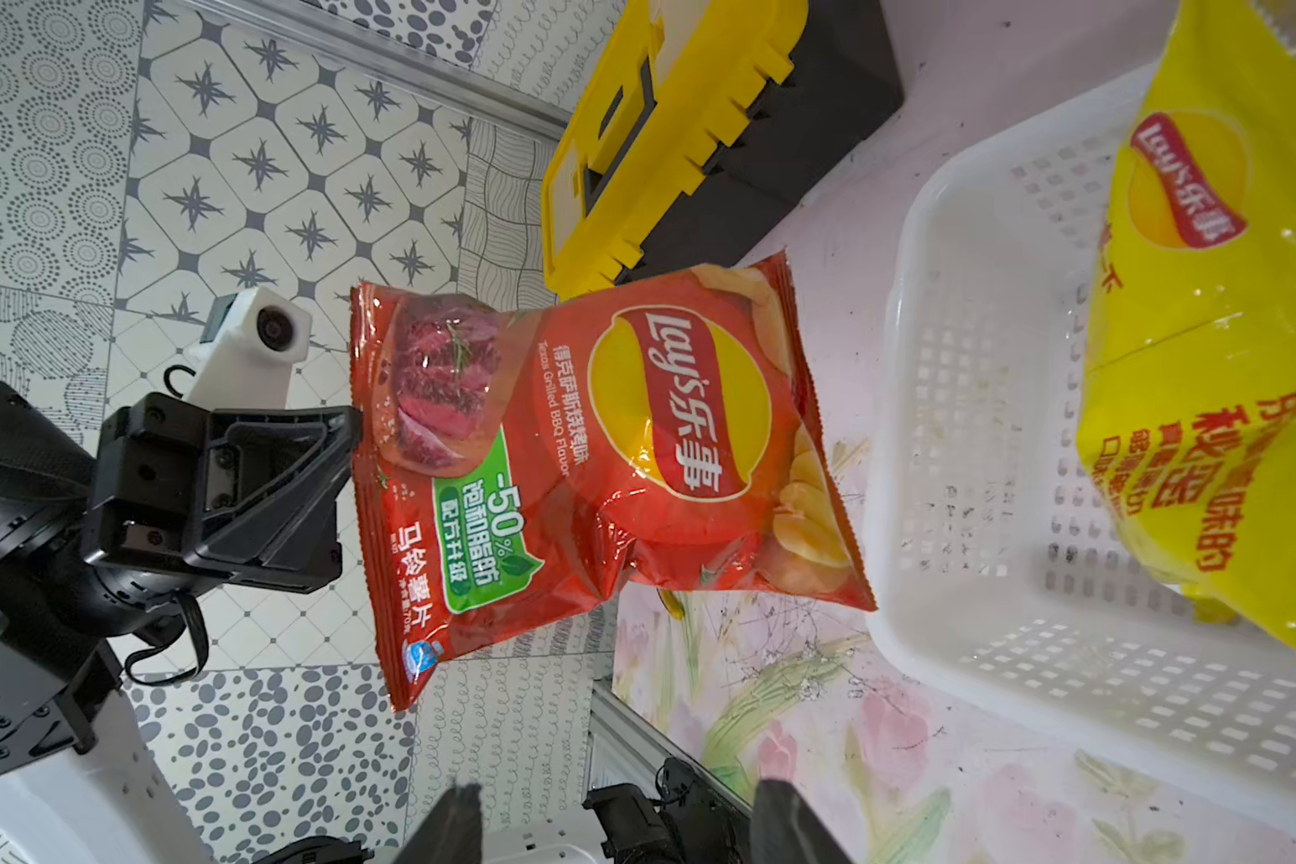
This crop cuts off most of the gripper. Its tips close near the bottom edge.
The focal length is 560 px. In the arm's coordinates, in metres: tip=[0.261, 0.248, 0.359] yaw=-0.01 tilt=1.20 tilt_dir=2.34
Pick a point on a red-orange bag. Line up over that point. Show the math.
Red-orange bag: at (593, 442)
Where the gripper would land: (1223, 726)
Gap right in the image ≈ -0.096 m
Gap up in the image ≈ 0.099 m
Image right, in the arm's axes = (cos(yaw), sin(yaw)) = (cos(-0.01), sin(-0.01)) = (1.000, -0.010)
Image up, in the arm's axes = (-sin(yaw), cos(yaw)) = (0.010, 1.000)
Move = gap right × image right + gap up × image up = -0.096 × (1.000, -0.010) + 0.099 × (0.010, 1.000) = (-0.095, 0.100) m
Goal = tip + move = (0.261, 0.248) + (-0.095, 0.100) = (0.166, 0.348) m
Length of the move = √((-0.095)² + 0.100²) = 0.138 m
Lined up to begin with (within 0.02 m)? 0.138 ≥ 0.02, so no
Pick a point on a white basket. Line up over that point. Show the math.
White basket: at (1023, 616)
Where the gripper would land: (1223, 726)
Gap right in the image ≈ -0.089 m
Gap up in the image ≈ 0.046 m
Image right, in the arm's axes = (cos(yaw), sin(yaw)) = (cos(-0.01), sin(-0.01)) = (1.000, -0.010)
Image up, in the arm's axes = (-sin(yaw), cos(yaw)) = (0.010, 1.000)
Move = gap right × image right + gap up × image up = -0.089 × (1.000, -0.010) + 0.046 × (0.010, 1.000) = (-0.089, 0.047) m
Goal = tip + move = (0.261, 0.248) + (-0.089, 0.047) = (0.172, 0.295) m
Length of the move = √((-0.089)² + 0.047²) = 0.101 m
Lined up to begin with (within 0.02 m)? 0.101 ≥ 0.02, so no
